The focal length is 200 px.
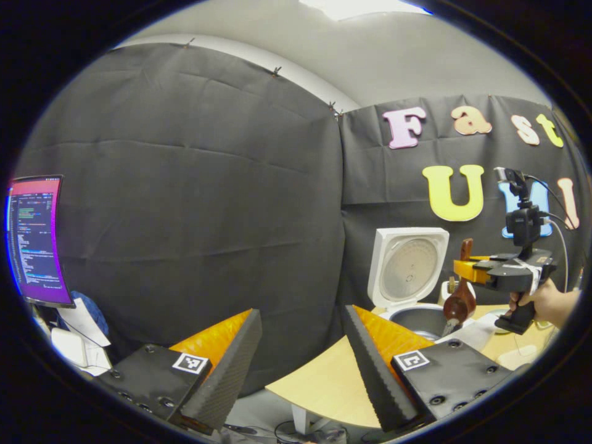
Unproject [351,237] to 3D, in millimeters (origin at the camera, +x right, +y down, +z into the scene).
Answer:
(347, 112, 1198)

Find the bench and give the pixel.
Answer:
(328, 382)

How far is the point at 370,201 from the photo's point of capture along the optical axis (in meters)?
1.146

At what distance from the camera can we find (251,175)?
0.836 m

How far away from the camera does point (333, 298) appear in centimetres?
115.2

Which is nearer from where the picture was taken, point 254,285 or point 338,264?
point 254,285

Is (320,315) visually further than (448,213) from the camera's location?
Yes

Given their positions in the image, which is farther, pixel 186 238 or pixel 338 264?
pixel 338 264

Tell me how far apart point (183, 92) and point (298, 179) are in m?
0.778

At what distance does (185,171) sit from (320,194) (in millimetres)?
767

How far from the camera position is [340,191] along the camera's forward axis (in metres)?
1.287

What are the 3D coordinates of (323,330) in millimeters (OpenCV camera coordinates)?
(178, 805, 1102)

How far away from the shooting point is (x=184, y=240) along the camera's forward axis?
62.5 cm

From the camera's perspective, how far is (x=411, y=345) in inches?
2.96

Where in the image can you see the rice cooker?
(407,290)

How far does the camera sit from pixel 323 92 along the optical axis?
2179mm

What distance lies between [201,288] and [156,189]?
0.443 m

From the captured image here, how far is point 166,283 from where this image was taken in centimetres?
56.3

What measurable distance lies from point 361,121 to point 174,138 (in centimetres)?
129.5
